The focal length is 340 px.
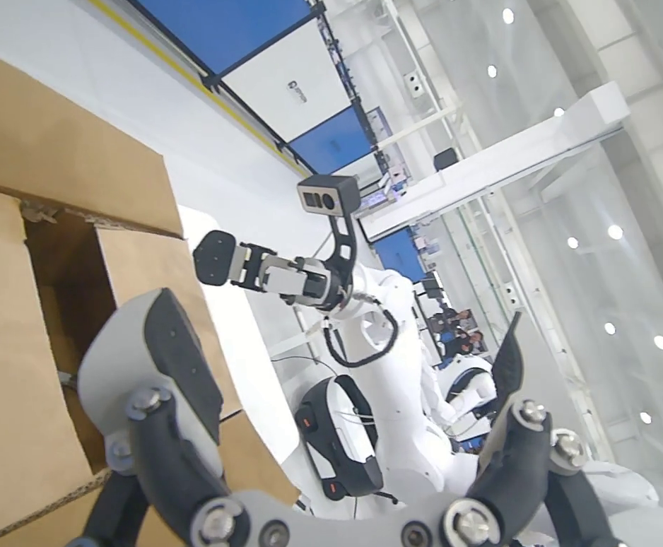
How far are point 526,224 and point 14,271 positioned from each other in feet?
26.80

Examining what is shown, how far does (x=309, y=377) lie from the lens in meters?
2.35

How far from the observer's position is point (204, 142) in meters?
2.54

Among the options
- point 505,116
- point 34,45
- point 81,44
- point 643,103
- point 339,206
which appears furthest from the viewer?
point 505,116

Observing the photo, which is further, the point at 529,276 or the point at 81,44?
the point at 529,276

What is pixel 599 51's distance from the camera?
5.16 meters

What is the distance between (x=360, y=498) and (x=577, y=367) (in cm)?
608.0

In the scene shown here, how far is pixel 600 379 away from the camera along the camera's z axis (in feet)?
19.83

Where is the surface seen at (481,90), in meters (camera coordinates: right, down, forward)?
(2.963, -3.639, 6.726)

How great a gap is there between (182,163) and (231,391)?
208.2 cm

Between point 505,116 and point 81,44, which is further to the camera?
point 505,116

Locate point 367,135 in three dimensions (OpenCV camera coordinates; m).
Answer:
(0.516, -1.984, 4.972)

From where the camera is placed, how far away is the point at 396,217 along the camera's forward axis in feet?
21.02

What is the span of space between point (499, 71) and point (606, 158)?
2.61 meters

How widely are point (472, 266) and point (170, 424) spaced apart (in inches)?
291.52

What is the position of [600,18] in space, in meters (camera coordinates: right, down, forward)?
(4.238, -4.087, 5.056)

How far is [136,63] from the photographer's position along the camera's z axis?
210.2 centimetres

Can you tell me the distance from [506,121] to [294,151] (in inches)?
179.01

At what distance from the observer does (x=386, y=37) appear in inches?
252.52

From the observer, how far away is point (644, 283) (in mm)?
5203

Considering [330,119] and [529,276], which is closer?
[330,119]

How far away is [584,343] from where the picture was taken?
6.30 m

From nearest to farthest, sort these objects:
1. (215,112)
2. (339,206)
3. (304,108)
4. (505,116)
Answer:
(339,206) → (215,112) → (304,108) → (505,116)
